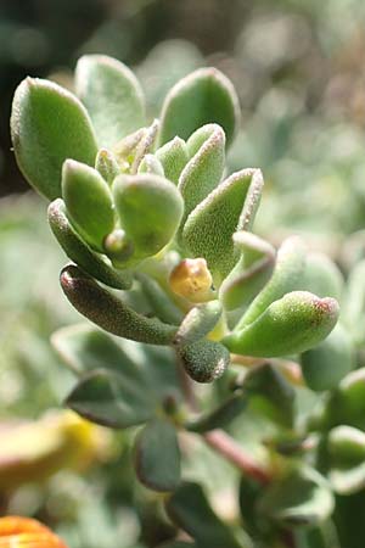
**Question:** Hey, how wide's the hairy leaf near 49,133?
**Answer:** 0.8 cm

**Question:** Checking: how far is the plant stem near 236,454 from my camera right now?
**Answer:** 17.9 cm

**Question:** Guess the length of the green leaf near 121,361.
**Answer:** 1.6 cm

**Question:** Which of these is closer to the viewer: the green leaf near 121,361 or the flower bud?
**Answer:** the flower bud

